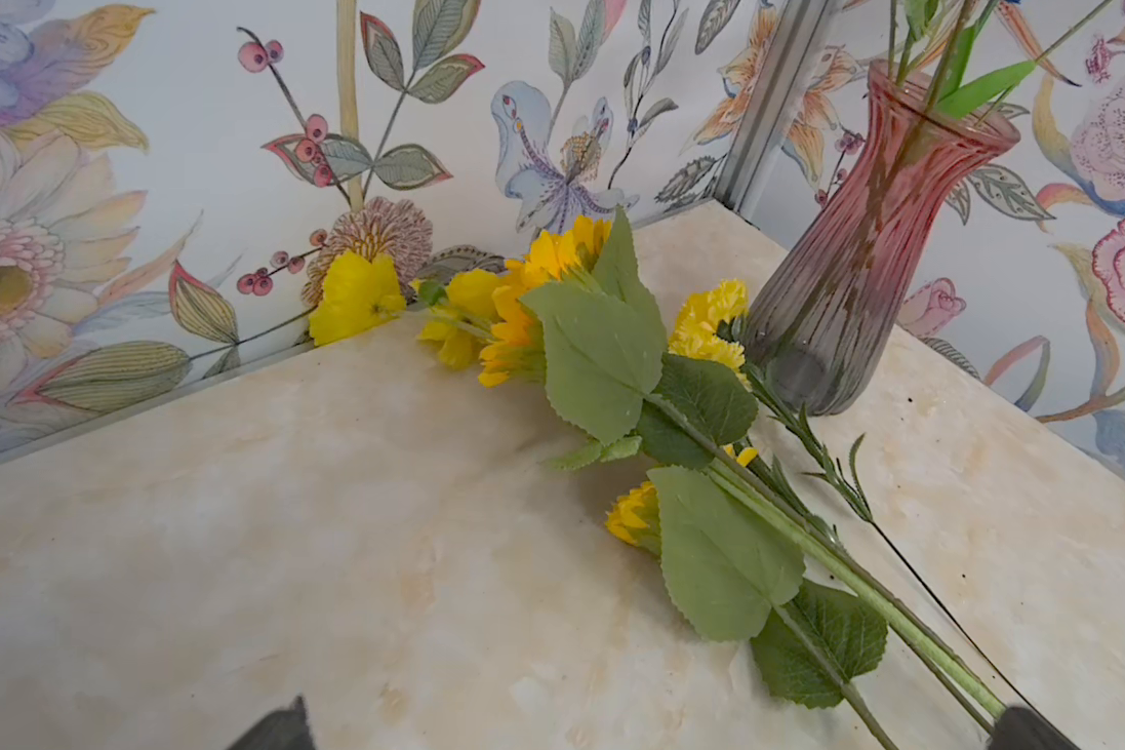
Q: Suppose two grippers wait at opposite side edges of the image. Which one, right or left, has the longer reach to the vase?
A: left
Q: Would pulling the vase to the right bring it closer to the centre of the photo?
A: no
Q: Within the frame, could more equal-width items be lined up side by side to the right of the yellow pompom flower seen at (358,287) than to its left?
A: yes
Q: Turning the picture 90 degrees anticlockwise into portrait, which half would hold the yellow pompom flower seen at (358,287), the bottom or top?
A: bottom
